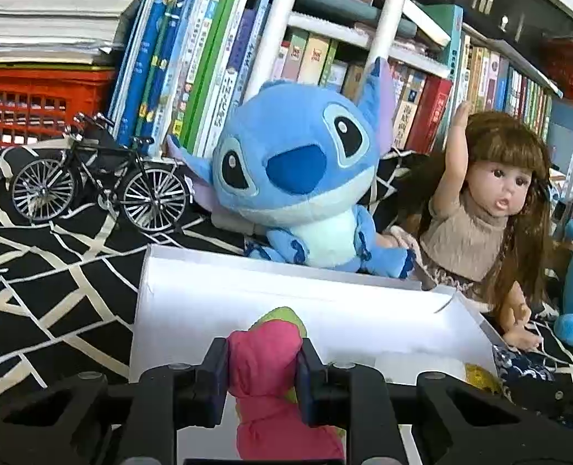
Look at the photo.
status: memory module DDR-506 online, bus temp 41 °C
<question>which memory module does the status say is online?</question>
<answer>DDR-506</answer>
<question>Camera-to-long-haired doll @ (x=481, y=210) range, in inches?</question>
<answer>15.8 inches</answer>
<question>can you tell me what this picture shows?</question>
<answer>a black gripper holds something pinkish-red over an open white box, with a blue stitch plush, a long-haired doll, a small model bicycle and rows of books behind it.</answer>
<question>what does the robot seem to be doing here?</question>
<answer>it looks like it's putting a pinkish-red item into a white box or taking it out.</answer>
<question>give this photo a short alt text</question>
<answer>a gripper with a reddish item at a white box, in front of toys and books.</answer>
